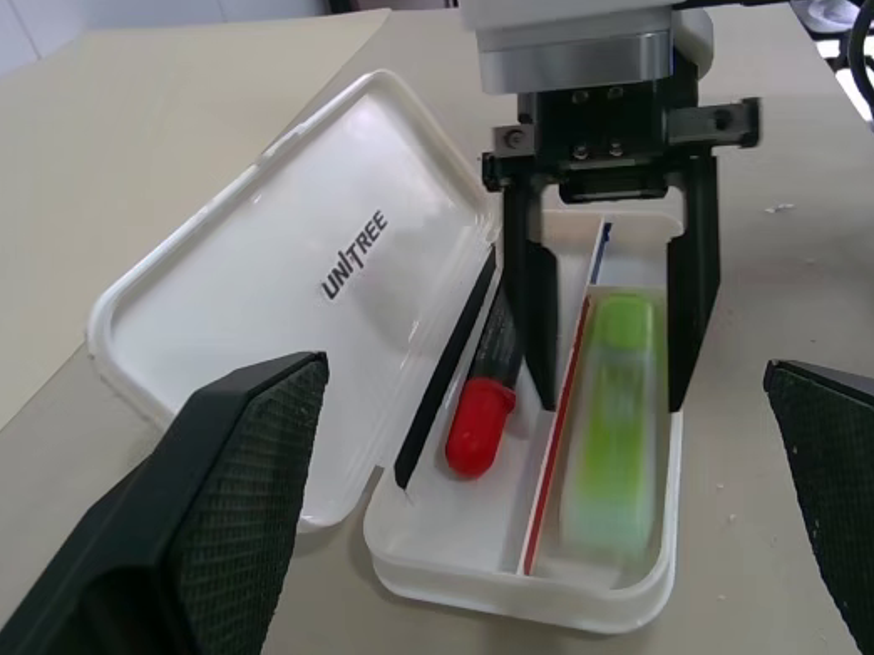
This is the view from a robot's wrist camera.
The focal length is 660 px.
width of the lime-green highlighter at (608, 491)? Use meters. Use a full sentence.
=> The breadth of the lime-green highlighter at (608, 491) is about 0.026 m.
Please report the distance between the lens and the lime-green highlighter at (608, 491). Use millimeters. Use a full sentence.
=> The distance from the camera to the lime-green highlighter at (608, 491) is 201 mm.
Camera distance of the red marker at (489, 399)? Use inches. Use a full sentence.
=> The red marker at (489, 399) is at a depth of 8.8 in.
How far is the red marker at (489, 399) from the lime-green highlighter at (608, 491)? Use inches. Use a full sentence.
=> The lime-green highlighter at (608, 491) lies at a distance from the red marker at (489, 399) of about 2.0 in.
